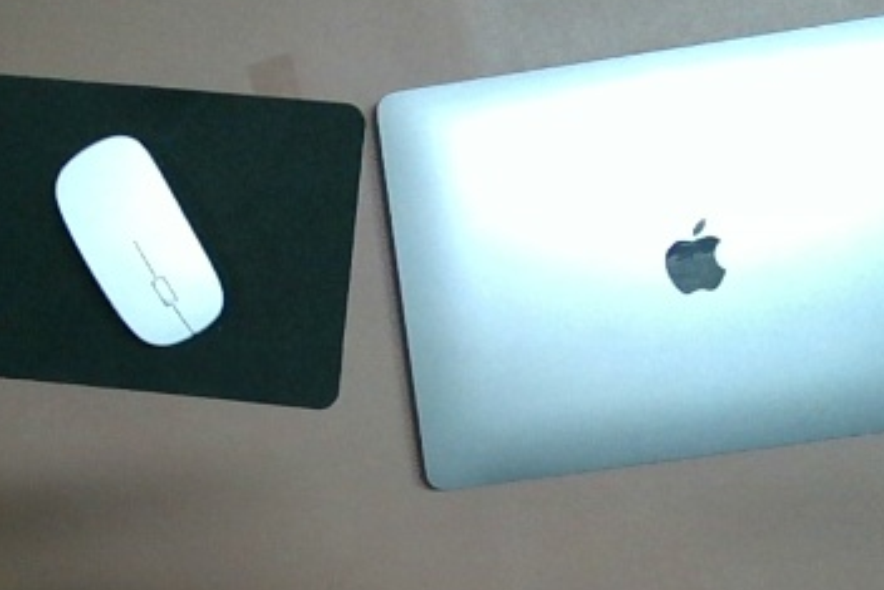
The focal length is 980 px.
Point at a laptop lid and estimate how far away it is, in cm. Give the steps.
Location: (706, 247)
Endpoints: (674, 52), (729, 449)
Size in the image = √((729 - 674)² + (449 - 52)²) = 401 px
Physical size ≈ 20.9 cm
Distance = focal length × physical size / size in the image = 980 × 20.9 / 401 = 51.1 cm
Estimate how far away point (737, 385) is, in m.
0.514
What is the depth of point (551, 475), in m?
0.532
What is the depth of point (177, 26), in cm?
50.8
